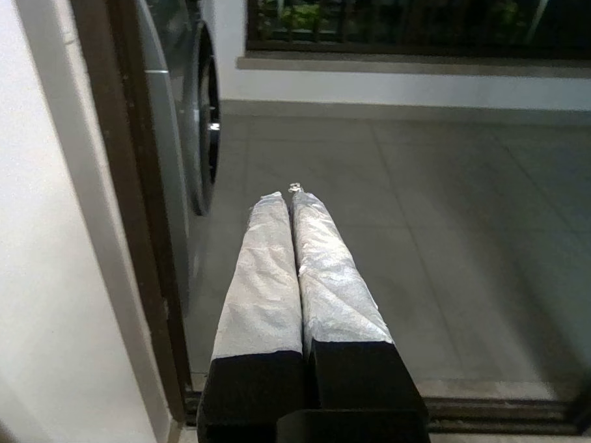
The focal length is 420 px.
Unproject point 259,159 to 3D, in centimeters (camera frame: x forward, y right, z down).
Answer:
(187.3, -16.4, -27.3)

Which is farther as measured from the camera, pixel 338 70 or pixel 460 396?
pixel 338 70

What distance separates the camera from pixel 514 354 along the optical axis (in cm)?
126.4

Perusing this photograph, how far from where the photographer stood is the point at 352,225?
1.604m

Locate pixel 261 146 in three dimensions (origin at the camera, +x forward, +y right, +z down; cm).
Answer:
(193.8, -16.1, -34.2)

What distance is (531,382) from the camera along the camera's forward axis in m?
1.192

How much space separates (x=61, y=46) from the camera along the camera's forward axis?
0.350m

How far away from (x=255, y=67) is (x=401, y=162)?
821mm

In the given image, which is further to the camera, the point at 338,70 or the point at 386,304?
the point at 338,70

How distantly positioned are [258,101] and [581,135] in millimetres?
1550

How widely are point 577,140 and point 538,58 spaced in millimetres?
512

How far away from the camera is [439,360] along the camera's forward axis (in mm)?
1225

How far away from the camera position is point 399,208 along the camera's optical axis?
168.7cm

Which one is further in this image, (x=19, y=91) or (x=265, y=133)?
(x=265, y=133)

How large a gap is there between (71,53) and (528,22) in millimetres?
2429

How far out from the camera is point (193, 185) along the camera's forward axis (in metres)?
0.963

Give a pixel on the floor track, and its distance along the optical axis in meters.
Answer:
(491, 416), 1.090 meters

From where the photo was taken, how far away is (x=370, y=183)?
1.792 meters
